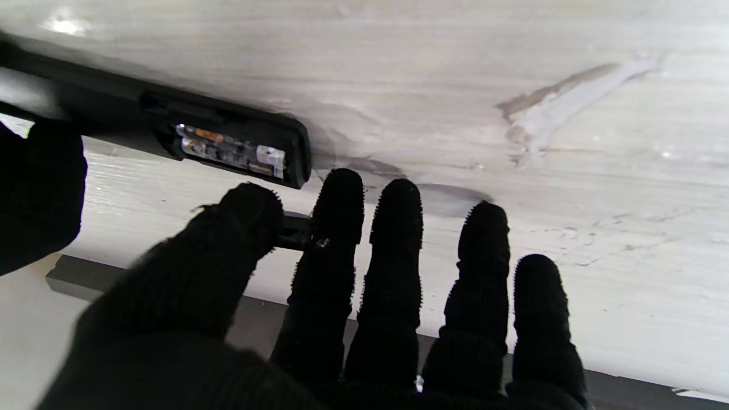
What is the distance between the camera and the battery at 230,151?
Roughly 11.7 centimeters.
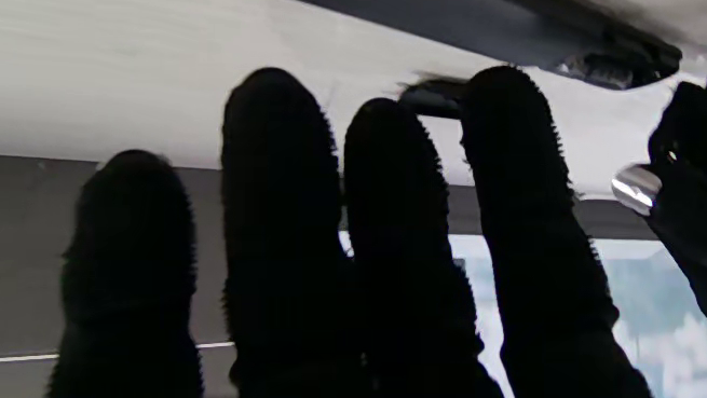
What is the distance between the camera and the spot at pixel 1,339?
Roughly 51.3 centimeters.
